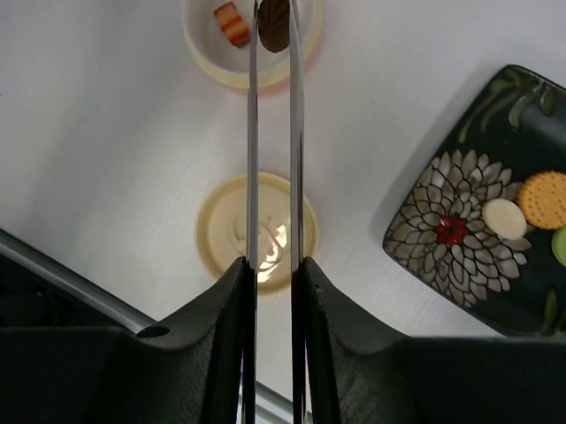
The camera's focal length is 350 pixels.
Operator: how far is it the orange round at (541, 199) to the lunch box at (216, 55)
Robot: 30.7 centimetres
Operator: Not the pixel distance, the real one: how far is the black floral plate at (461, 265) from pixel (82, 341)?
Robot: 32.7 centimetres
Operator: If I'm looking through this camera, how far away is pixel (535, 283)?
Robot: 30.0 centimetres
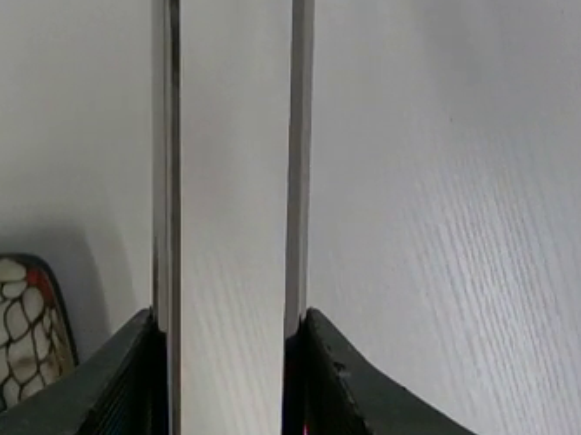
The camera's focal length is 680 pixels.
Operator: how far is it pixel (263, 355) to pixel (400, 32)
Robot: 14.1 centimetres
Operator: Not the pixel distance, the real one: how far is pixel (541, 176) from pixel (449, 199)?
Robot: 3.6 centimetres
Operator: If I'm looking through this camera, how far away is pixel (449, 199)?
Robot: 27.5 centimetres
